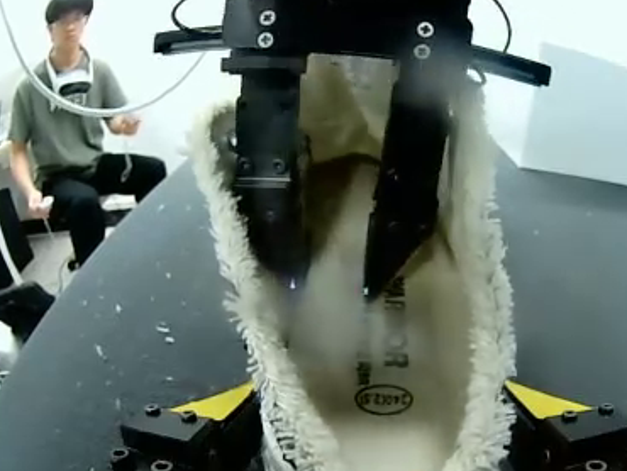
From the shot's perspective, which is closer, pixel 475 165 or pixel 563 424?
pixel 563 424

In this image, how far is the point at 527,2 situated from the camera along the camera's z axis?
44.18 inches

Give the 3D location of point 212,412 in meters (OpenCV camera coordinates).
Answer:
(-0.028, 0.045, 0.084)

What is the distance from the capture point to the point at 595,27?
1.08 metres

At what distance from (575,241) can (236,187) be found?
0.743 feet

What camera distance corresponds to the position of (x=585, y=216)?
23.7cm

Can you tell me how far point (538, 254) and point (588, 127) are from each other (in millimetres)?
218

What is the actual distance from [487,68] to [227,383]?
150 millimetres

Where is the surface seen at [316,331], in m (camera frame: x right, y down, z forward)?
(0.000, 0.034, 0.127)

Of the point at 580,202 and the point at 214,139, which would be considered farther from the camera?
the point at 580,202

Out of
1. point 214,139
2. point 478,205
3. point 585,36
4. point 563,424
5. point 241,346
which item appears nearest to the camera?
point 563,424

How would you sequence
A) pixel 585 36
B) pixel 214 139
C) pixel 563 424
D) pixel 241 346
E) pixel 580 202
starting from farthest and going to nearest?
1. pixel 585 36
2. pixel 580 202
3. pixel 241 346
4. pixel 214 139
5. pixel 563 424

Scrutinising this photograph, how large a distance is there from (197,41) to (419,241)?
0.360 feet

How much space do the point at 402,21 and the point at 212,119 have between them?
0.07 metres

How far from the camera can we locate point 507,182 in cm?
29.5

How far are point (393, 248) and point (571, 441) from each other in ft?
0.30

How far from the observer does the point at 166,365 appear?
0.468 feet

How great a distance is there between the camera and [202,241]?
9.00 inches

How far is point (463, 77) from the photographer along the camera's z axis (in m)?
0.10

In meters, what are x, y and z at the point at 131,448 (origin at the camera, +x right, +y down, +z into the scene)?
(-0.047, 0.049, 0.068)

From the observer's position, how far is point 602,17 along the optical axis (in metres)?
1.04

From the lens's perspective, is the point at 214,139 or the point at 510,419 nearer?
the point at 510,419

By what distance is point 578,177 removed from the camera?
0.32m
